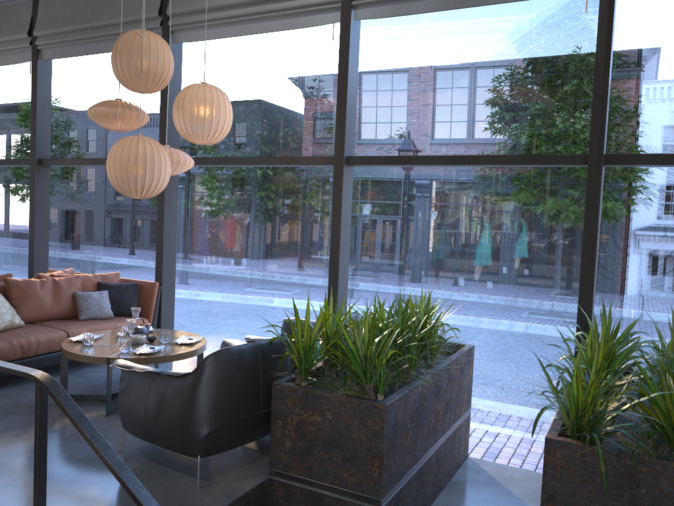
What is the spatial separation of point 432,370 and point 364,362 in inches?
29.8

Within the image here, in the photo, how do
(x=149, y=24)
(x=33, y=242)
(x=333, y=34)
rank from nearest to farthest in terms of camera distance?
(x=333, y=34) → (x=149, y=24) → (x=33, y=242)

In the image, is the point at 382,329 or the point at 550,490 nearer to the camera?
the point at 550,490

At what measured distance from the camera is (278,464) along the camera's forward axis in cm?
331

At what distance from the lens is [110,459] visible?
2.01 meters

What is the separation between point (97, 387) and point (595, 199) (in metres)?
4.17

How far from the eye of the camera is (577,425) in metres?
2.68

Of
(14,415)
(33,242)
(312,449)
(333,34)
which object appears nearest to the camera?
(312,449)

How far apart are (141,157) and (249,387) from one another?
1945 millimetres

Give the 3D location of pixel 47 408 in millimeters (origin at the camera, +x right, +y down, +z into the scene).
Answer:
(-1091, 583, 2196)

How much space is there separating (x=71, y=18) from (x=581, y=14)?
5377 mm

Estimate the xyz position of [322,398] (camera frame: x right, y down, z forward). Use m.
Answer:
(-0.08, 0.79, 3.17)

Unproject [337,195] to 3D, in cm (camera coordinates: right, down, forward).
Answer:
(0, -51, 514)

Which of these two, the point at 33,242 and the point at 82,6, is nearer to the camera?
the point at 82,6

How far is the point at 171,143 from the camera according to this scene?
20.0ft

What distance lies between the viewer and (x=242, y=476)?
3.32m

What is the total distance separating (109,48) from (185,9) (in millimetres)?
1186

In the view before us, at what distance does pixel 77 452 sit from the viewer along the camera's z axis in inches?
139

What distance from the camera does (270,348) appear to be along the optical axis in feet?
11.5

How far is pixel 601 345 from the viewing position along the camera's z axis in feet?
10.2

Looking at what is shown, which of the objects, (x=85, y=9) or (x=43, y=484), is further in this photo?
(x=85, y=9)

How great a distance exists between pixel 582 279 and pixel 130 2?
525 centimetres

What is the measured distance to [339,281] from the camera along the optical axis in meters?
5.18
